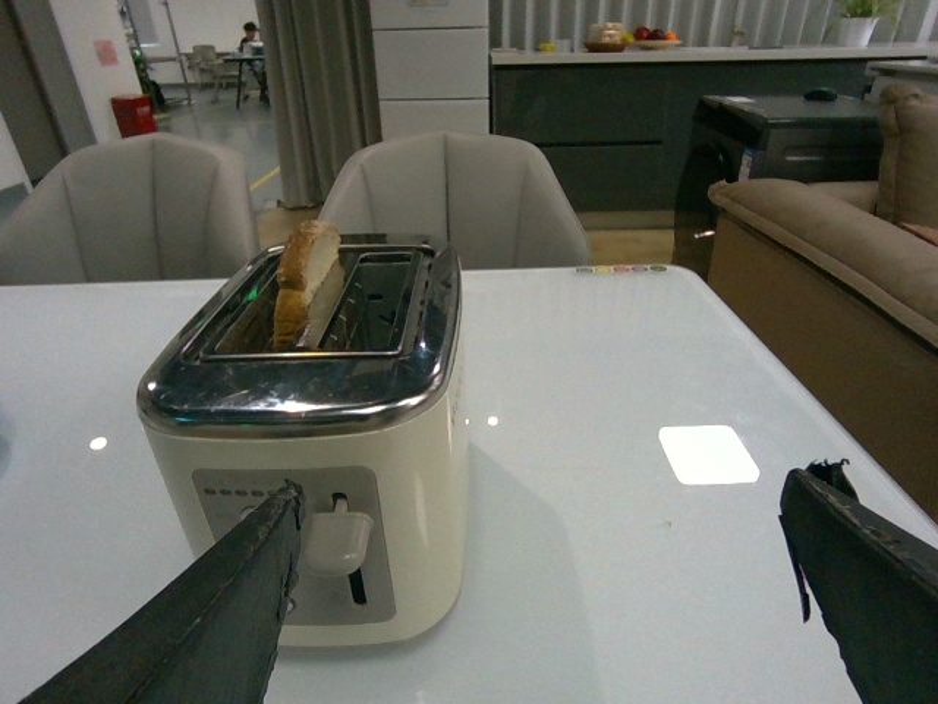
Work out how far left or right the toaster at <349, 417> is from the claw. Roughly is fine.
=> left by 6 cm
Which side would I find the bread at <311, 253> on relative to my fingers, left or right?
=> left
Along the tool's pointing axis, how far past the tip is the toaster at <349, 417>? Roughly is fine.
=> 13 cm
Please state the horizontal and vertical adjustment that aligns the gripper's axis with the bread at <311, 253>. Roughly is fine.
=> left by 10 cm / down by 5 cm
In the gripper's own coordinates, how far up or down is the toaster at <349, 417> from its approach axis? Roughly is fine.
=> down by 8 cm
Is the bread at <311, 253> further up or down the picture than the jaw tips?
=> up
